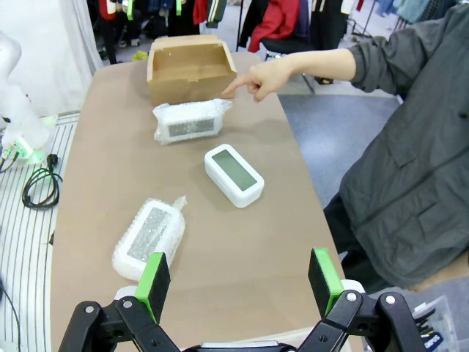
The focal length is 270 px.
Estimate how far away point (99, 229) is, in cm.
50.7
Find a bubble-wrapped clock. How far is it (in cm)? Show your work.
Location: (187, 121)
Opposite edges: (158, 124), (223, 118)
Size in pixels = sqrt((223 - 158)^2 + (124 - 118)^2) = 65 px
Physical size ≈ 15.3 cm
Distance from the camera = focal length * physical size / size in pixels = 270 * 15.3 / 65 = 63.6 cm
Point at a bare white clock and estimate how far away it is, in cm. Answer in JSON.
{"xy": [234, 173], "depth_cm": 54.8}
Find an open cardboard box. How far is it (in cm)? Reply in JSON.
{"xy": [187, 67], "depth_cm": 82.4}
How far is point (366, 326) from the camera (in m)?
0.088
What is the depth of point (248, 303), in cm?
45.0
